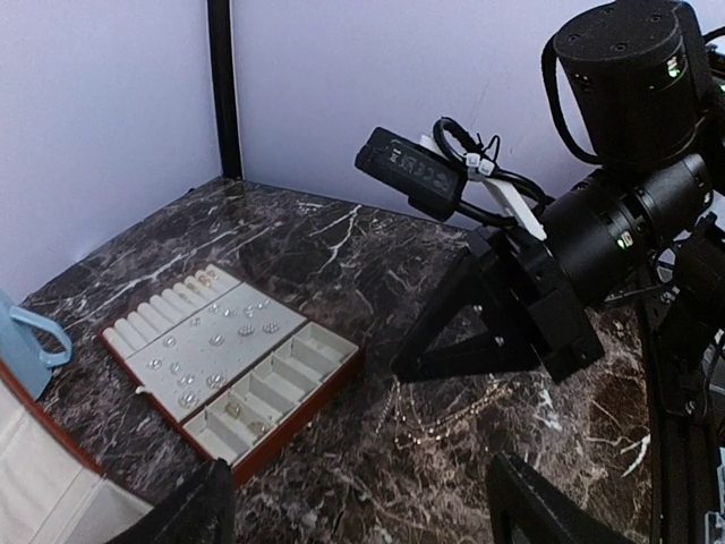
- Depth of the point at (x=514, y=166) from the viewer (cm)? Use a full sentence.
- In camera coordinates, the point at (x=514, y=166) has a depth of 52 cm.
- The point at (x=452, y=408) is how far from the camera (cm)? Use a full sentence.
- The distance between the lens and the point at (x=452, y=408) is 29 cm.
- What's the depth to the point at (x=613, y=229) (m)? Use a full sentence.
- Measured from the camera, the point at (x=613, y=229) is 0.15 m away.
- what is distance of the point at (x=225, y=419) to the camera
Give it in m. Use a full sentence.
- Looking through the camera, the point at (x=225, y=419) is about 0.26 m away.
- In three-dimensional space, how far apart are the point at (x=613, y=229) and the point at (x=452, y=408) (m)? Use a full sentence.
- The point at (x=613, y=229) and the point at (x=452, y=408) are 0.20 m apart.
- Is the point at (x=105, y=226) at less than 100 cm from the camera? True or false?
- True.
